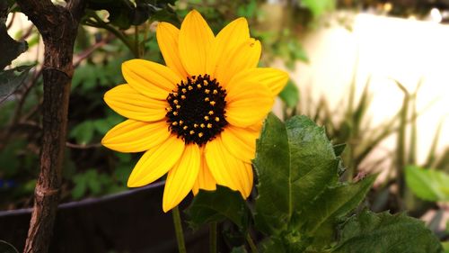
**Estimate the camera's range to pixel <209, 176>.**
243 mm, roughly.

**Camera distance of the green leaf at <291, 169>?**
Its depth is about 232 mm.

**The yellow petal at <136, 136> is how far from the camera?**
Around 246 mm.

